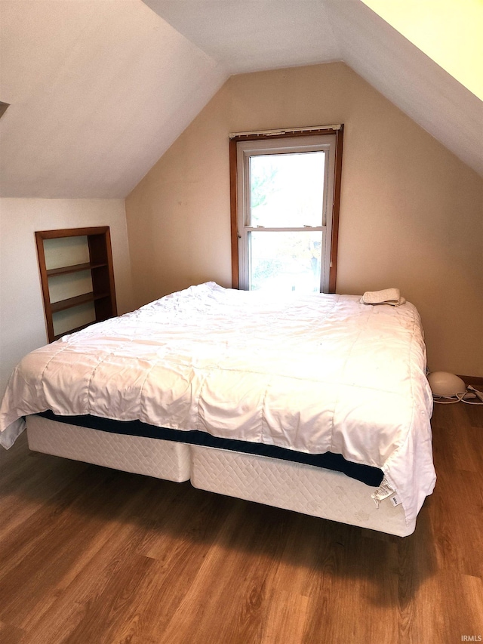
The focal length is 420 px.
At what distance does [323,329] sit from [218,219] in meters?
1.76

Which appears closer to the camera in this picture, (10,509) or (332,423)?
(332,423)

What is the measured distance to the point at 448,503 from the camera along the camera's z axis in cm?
202

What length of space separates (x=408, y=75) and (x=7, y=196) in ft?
8.26

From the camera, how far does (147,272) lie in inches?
162

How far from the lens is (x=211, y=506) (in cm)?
204

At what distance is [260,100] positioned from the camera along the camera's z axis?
343cm

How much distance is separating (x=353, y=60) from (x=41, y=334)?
2965 mm

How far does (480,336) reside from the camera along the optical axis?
3.28 meters

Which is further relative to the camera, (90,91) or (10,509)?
(90,91)

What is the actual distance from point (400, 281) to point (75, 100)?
2629 millimetres

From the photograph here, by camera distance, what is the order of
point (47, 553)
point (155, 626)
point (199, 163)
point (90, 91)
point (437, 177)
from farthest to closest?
point (199, 163) → point (437, 177) → point (90, 91) → point (47, 553) → point (155, 626)

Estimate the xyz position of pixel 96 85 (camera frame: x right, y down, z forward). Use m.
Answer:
(-0.86, -1.40, 2.49)

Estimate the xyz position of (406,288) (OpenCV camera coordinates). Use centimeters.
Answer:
(133, -27, 339)

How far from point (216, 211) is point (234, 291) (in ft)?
2.47

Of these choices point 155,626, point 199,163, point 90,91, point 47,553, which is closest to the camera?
point 155,626

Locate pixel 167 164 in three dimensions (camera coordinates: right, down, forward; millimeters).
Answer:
(-673, -1428, 3803)

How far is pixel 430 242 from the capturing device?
3248mm

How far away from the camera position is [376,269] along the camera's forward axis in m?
3.45

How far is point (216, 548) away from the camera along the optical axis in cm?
178

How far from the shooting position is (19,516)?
1970mm

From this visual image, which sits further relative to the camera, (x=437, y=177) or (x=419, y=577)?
(x=437, y=177)

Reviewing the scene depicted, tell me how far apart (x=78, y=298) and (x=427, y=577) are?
123 inches
